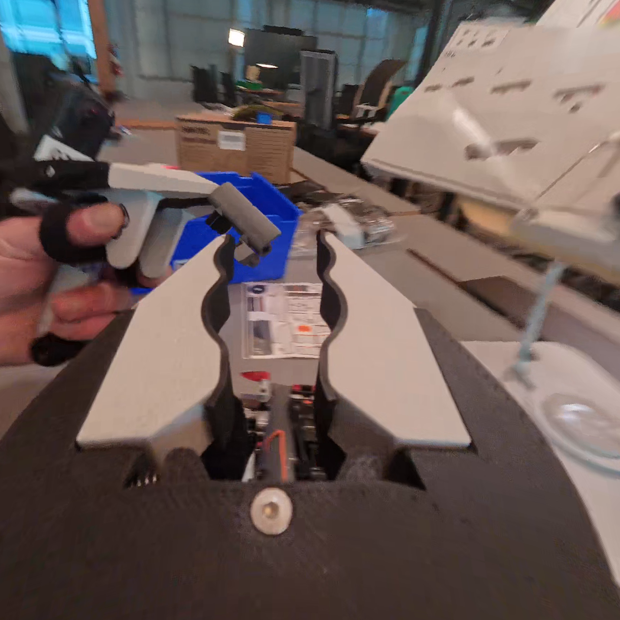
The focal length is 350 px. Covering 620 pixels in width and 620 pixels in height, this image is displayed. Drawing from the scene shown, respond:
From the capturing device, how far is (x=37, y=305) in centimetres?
21.3

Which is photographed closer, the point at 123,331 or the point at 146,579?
the point at 146,579

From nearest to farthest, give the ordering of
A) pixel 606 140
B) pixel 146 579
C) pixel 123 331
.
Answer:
pixel 146 579 < pixel 123 331 < pixel 606 140

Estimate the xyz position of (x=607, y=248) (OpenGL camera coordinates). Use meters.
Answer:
(0.191, 0.044, -0.247)

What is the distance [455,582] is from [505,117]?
38.8 cm

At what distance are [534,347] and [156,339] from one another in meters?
0.464

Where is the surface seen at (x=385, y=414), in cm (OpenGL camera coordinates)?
(1.4, -1.9, -7.2)

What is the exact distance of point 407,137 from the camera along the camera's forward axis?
14.68 inches

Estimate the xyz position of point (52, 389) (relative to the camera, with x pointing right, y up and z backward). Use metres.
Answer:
(-0.053, -0.016, -0.068)

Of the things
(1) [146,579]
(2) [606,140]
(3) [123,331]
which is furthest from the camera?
(2) [606,140]

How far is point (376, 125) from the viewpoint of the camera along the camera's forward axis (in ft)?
9.095

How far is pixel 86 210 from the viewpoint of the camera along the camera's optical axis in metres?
0.178

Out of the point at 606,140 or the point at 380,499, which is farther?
the point at 606,140

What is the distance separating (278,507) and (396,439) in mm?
24

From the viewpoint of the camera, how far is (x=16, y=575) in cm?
4.4

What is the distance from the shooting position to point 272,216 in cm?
41.7

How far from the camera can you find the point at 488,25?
370 millimetres

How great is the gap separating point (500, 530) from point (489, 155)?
0.344 meters

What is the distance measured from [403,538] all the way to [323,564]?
0.037ft

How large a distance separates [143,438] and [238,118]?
2.996 ft

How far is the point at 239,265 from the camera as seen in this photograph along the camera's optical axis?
0.449 metres

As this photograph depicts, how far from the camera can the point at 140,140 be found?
120.5 cm
